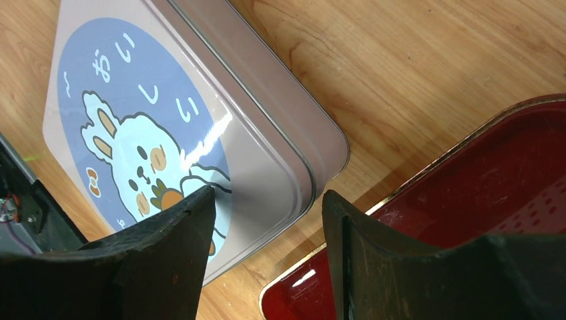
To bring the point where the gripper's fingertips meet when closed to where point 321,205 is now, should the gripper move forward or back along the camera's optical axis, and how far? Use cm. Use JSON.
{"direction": "forward", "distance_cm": 4.8}

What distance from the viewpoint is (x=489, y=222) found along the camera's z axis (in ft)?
0.493

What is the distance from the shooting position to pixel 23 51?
1.068ft

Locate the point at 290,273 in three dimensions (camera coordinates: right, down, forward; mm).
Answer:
(7, 86, 214)

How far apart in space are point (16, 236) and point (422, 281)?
0.637 metres

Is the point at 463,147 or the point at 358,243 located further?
the point at 463,147

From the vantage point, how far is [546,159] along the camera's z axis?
0.434ft

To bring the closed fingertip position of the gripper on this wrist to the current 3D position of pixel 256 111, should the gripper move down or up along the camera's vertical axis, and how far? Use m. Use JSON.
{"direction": "up", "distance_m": 0.040}

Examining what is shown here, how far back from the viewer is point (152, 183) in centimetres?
17.7

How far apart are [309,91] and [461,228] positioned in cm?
11.8

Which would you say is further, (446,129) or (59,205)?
(59,205)

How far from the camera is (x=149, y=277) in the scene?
73 millimetres

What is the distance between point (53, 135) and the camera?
22.6 centimetres

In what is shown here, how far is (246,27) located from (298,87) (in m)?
0.051

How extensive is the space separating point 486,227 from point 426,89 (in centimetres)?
8.1

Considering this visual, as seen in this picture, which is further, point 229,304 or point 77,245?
point 77,245

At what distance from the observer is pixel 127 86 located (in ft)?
0.523

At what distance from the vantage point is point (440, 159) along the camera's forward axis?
0.154 m

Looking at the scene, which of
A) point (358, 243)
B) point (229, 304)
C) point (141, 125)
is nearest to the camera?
point (358, 243)

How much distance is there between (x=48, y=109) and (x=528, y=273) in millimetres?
281

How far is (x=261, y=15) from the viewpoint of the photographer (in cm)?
18.1

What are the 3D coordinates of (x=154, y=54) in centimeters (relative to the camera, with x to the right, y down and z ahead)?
(-6.2, -5.2, 14.1)

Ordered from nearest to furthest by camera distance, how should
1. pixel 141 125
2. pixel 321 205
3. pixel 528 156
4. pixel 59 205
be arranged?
pixel 528 156
pixel 141 125
pixel 321 205
pixel 59 205

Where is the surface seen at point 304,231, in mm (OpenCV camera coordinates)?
(18, 54, 211)

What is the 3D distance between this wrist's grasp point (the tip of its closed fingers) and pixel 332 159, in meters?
0.037

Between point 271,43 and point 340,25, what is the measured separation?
45 mm

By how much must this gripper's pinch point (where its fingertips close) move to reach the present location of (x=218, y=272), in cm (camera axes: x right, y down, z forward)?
(-3.1, 5.0, 2.2)
